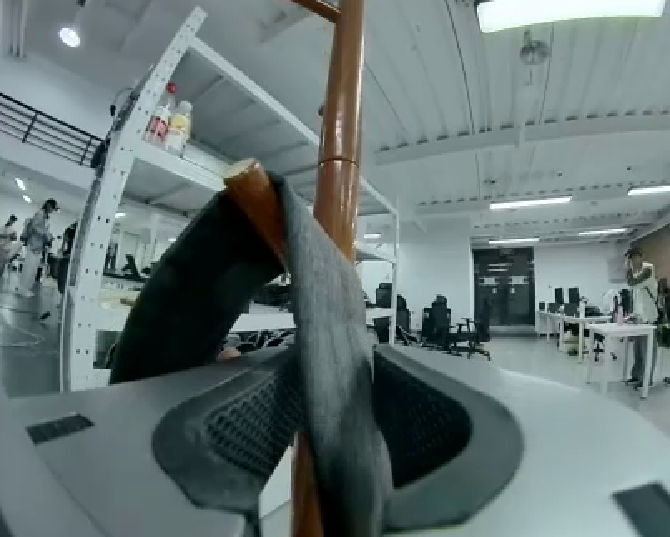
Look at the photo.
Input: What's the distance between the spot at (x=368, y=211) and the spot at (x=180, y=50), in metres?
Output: 1.84
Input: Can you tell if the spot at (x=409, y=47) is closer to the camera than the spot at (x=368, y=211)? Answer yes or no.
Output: yes
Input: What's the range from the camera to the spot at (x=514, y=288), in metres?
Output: 5.17
